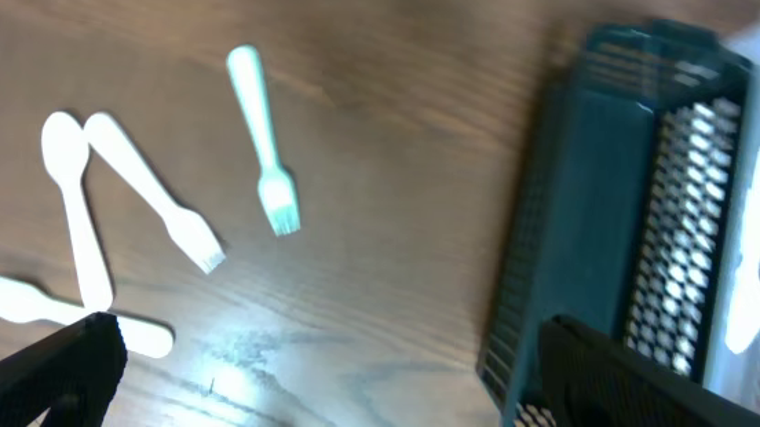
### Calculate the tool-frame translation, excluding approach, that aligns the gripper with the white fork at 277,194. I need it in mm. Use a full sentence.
To line the gripper up with the white fork at 277,194 in its own frame, it should move 39 mm to the left and 99 mm down.

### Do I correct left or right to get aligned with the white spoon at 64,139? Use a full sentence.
Relative to my fingers, the white spoon at 64,139 is on my left.

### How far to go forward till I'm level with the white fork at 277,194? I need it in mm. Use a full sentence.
The axial distance from the jaws to the white fork at 277,194 is 251 mm.

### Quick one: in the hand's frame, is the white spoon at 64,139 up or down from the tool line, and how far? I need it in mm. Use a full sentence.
In the tool frame, the vertical correction needed to align with the white spoon at 64,139 is 59 mm down.

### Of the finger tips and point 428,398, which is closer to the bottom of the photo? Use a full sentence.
Point 428,398 is nearer the bottom of the photo than the finger tips.

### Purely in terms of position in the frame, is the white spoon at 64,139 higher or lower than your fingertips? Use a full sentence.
In the frame, the white spoon at 64,139 appears higher than the fingertips.

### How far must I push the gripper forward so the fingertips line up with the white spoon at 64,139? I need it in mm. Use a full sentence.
Depth-wise, along the approach, the white spoon at 64,139 lies in front of the fingers by 270 mm.

